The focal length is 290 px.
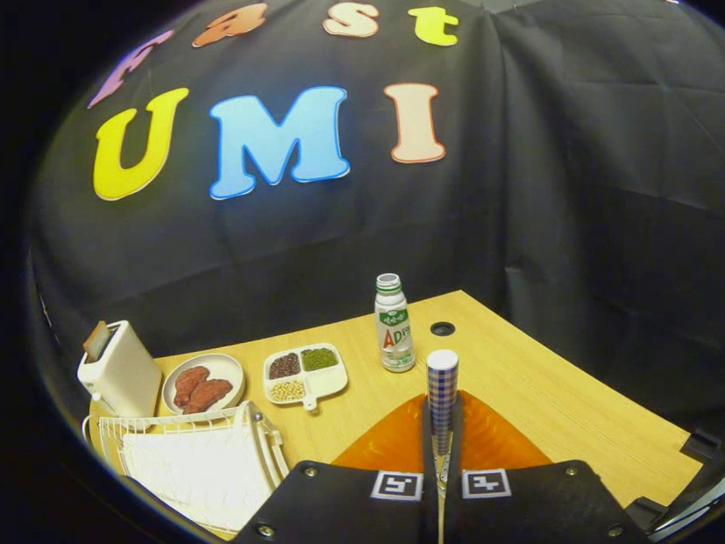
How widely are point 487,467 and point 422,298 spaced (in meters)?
0.839

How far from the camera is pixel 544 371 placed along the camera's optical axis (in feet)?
1.246

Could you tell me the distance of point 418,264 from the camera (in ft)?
2.819

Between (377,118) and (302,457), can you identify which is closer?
(302,457)

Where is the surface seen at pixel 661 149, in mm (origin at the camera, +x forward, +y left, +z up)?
(355, -710, 394)

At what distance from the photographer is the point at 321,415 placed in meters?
0.394

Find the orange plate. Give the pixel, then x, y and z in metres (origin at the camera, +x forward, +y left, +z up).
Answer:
(492, 440), at (0.083, -0.044, -0.074)

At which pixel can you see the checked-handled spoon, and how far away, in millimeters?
(443, 394), 107 millimeters

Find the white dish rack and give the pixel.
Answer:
(194, 460)

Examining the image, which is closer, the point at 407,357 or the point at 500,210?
the point at 407,357

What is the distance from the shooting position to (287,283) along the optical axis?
739 mm

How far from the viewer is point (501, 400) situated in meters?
0.352

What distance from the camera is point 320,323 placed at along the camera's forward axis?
0.794m

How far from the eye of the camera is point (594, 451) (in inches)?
7.89

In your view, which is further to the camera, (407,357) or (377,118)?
(377,118)

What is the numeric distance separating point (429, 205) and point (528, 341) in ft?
1.756

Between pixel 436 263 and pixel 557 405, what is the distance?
63.2 cm

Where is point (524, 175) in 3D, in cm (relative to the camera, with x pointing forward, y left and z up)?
(76.2, -49.3, 36.9)

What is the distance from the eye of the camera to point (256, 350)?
0.592 m

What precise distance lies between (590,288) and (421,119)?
76.8 centimetres
